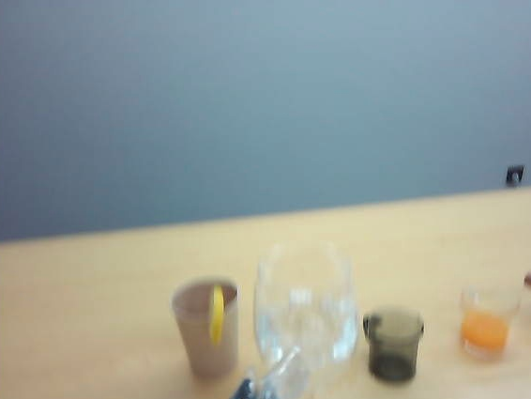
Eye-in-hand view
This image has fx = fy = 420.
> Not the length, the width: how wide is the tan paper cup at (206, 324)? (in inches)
approx. 2.4 inches
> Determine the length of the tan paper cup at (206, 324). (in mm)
approx. 107 millimetres
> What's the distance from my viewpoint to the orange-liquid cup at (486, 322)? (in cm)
approx. 47.5 centimetres
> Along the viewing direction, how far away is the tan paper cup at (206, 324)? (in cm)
approx. 41.8 centimetres
